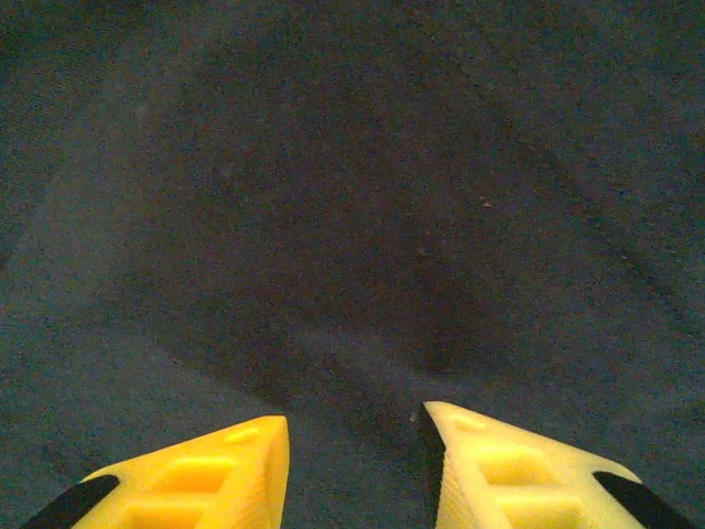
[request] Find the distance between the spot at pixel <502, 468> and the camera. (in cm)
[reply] 6.9
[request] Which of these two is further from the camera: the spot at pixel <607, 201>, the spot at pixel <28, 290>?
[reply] spot at pixel <28, 290>
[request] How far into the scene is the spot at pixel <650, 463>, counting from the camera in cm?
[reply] 10.9
